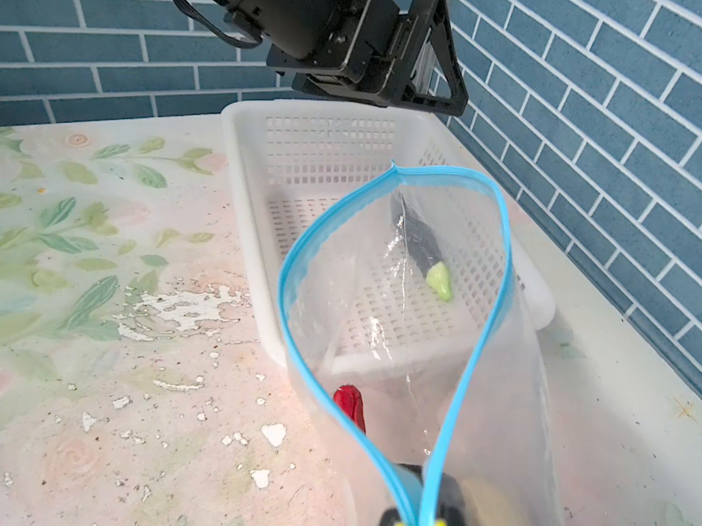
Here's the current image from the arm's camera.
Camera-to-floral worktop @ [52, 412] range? 37.6 centimeters
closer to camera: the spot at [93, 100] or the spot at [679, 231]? the spot at [679, 231]
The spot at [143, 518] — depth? 33.0 centimeters
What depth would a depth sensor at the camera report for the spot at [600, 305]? 54.1 centimeters
